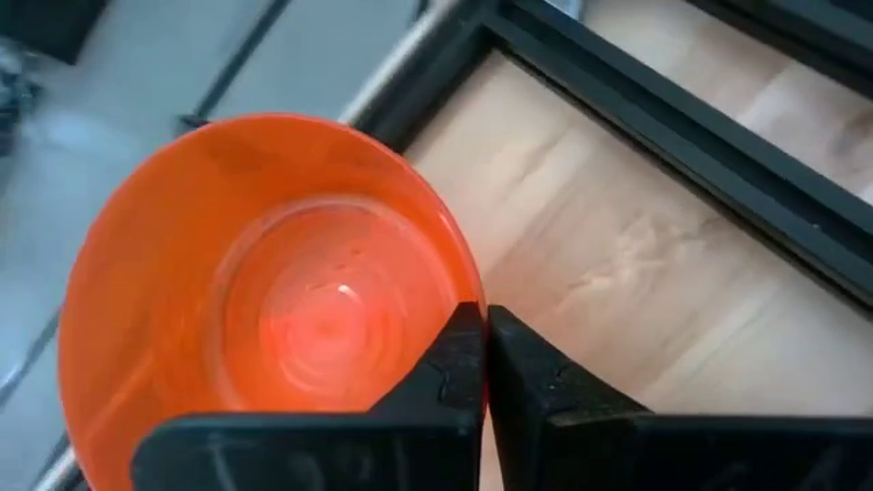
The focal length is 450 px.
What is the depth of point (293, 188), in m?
0.135
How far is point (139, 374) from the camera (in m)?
0.129
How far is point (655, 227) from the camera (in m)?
0.165
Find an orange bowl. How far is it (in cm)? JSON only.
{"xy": [274, 274], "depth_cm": 14.4}
